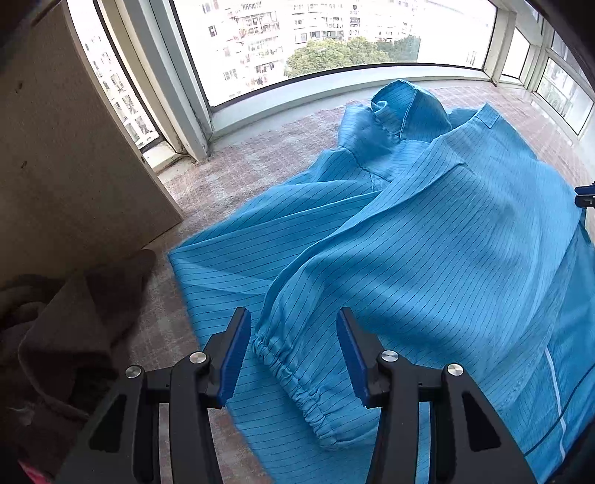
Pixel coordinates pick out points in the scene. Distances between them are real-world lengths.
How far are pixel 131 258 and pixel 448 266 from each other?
0.26m

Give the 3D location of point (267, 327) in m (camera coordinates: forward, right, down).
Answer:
(0.136, -0.017, 0.047)

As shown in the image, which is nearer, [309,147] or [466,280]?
[466,280]

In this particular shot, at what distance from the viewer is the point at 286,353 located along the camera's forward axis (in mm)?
127

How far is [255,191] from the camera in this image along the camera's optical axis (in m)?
0.20

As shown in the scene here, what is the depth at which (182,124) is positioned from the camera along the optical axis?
0.632 ft

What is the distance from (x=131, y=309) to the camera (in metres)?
0.16

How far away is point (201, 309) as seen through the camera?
0.15 m

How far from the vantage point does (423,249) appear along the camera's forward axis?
13.6cm

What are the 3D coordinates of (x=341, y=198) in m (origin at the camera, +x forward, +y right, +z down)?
(0.173, 0.037, -0.041)

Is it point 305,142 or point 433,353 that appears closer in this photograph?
point 433,353

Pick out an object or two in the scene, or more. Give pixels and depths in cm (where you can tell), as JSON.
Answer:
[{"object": "tan panel", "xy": [67, 168]}, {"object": "crumpled brown garment", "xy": [74, 328]}, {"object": "folded-in sleeve", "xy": [372, 261], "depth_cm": 13.4}]

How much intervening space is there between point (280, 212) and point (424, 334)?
0.13m

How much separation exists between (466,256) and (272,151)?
0.20 metres

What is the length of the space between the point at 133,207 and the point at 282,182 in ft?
0.45

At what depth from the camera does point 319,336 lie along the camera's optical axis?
131 mm

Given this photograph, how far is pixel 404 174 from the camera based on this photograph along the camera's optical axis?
0.16 m
